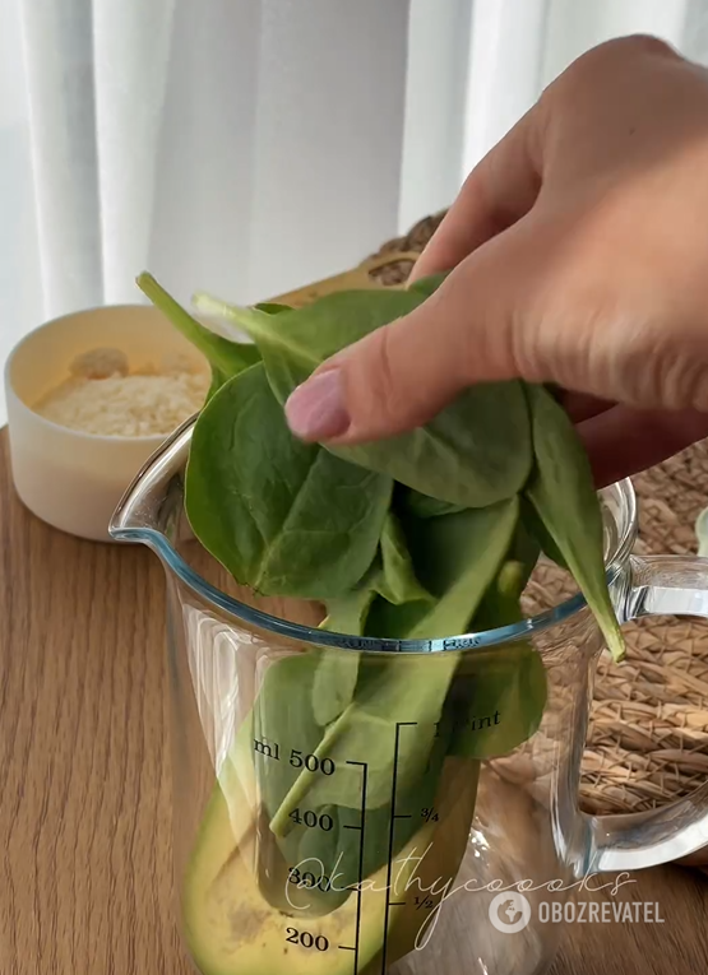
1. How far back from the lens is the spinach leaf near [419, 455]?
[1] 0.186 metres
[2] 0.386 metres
2
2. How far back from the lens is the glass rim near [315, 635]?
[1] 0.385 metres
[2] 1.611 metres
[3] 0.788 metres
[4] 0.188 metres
1
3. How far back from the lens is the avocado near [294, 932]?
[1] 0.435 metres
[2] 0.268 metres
1
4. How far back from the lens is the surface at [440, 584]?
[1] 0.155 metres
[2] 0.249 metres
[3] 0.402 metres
3
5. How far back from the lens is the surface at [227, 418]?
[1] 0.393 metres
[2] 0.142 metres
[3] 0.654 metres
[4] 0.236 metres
1
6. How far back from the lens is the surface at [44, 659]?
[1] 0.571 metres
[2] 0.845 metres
1
